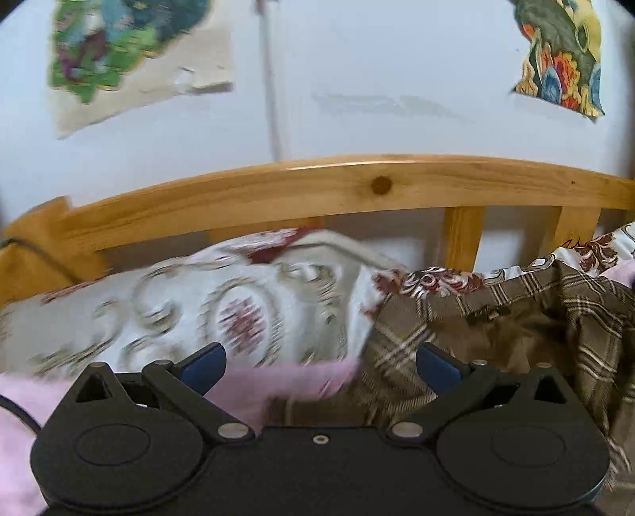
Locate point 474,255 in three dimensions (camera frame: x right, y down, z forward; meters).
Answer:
(0.183, -0.024, 0.326)

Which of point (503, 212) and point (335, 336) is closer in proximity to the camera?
point (335, 336)

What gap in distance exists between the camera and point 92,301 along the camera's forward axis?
18.8 centimetres

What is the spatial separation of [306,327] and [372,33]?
0.310m

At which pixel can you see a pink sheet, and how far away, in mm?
(277, 381), 206 mm

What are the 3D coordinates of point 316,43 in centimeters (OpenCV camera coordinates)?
(-0.5, -24.5, 24.7)

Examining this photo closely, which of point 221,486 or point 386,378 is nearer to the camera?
point 221,486

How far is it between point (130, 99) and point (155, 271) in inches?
8.51

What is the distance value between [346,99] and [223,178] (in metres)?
0.158

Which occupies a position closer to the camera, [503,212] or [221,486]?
[221,486]

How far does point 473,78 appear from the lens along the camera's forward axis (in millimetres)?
270

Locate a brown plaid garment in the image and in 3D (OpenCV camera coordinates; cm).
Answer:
(528, 317), at (21.6, 4.5, 25.7)

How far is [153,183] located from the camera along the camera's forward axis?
30.8 cm

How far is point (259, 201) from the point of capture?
27.2 cm

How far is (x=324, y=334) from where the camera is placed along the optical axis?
0.799 ft

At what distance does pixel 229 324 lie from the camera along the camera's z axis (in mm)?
213

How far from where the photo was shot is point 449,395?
74 mm

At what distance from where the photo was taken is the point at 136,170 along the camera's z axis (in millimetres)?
297

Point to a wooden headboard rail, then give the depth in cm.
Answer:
(357, 190), 27.5 cm

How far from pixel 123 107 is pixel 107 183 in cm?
10.1
